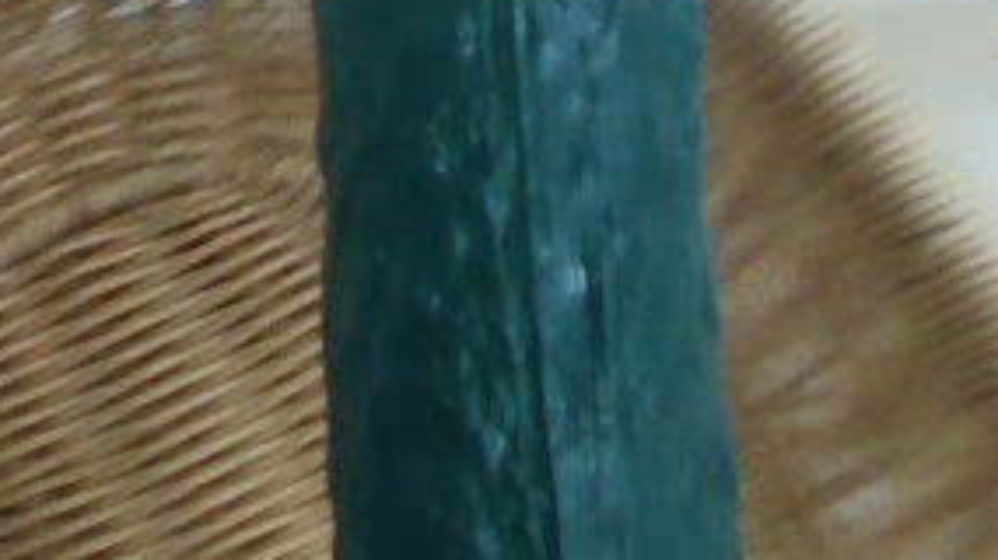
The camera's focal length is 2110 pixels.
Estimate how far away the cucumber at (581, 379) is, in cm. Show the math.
True size ≈ 3.1 cm
Opposite edges: (327, 398), (719, 370)
Apparent size = √((719 - 327)² + (398 - 370)²) = 393 px
Depth = focal length × true size / apparent size = 2110 × 3.1 / 393 = 16.6 cm
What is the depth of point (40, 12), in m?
0.41
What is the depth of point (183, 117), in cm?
42.5
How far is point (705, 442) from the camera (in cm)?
16.7
